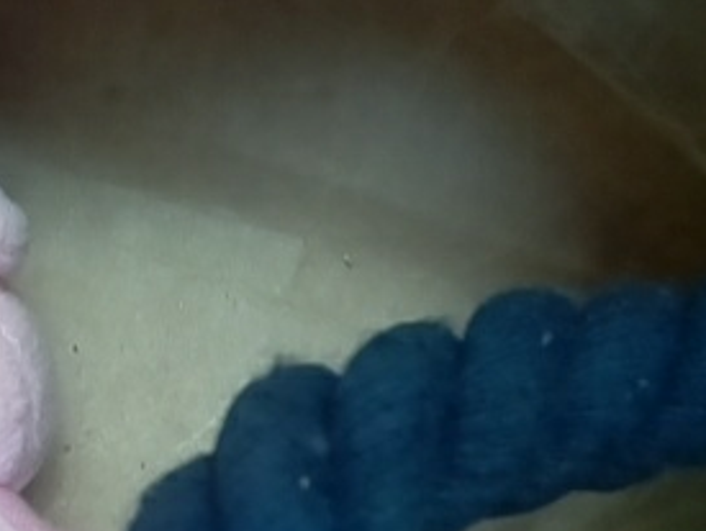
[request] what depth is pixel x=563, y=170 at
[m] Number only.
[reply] 0.148
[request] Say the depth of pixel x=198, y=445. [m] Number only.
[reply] 0.135
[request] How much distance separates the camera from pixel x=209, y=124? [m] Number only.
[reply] 0.146
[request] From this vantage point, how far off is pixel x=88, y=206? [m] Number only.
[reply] 0.143
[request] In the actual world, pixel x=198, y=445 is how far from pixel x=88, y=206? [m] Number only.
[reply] 0.045
